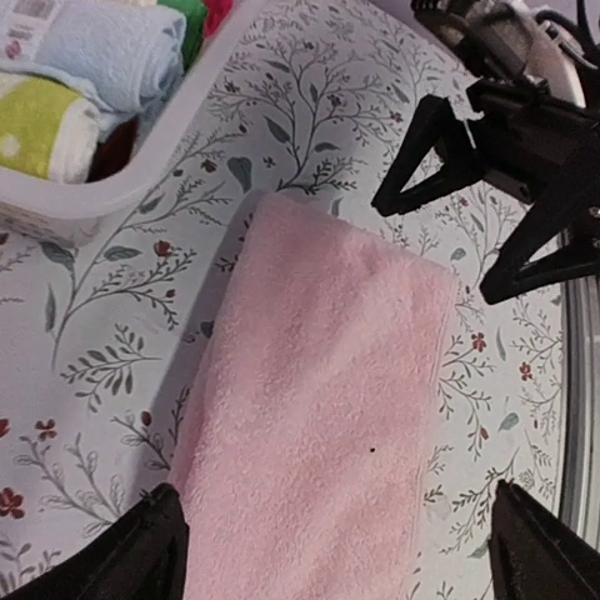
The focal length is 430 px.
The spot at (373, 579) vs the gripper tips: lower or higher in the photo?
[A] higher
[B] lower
B
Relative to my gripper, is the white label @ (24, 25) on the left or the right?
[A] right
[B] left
B
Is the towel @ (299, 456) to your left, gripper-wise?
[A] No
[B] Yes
B
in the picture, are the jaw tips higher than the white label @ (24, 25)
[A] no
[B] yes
A
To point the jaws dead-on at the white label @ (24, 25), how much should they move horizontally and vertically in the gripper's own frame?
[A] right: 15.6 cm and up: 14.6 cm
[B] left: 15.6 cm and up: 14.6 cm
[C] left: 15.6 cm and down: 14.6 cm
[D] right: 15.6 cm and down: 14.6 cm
B
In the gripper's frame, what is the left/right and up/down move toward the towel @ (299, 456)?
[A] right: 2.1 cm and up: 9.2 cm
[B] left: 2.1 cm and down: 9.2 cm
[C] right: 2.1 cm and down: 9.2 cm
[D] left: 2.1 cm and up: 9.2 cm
B
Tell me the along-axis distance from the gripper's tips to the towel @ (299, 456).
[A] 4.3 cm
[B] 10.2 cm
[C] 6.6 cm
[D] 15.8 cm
B
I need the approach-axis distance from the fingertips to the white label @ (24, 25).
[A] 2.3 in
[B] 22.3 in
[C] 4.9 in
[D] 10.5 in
C
